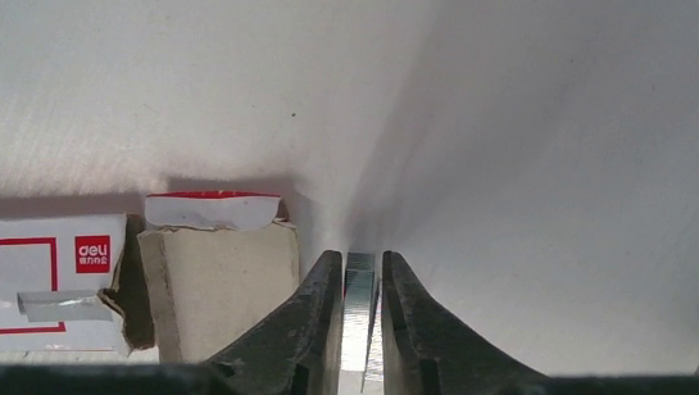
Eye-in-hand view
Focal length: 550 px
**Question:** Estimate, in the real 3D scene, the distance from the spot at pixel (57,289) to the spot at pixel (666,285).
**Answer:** About 168 millimetres apart.

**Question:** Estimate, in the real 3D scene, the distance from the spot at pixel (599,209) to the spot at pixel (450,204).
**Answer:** About 41 millimetres apart.

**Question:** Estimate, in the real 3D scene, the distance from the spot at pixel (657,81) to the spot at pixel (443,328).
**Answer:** About 95 millimetres apart.

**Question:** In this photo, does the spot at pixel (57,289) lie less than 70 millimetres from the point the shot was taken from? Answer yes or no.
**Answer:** no

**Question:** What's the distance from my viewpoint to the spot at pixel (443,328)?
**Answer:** The camera is 91 millimetres from the spot at pixel (443,328).

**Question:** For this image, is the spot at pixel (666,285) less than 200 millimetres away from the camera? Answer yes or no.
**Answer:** yes

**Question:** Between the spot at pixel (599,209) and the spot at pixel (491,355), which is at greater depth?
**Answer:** The spot at pixel (599,209).

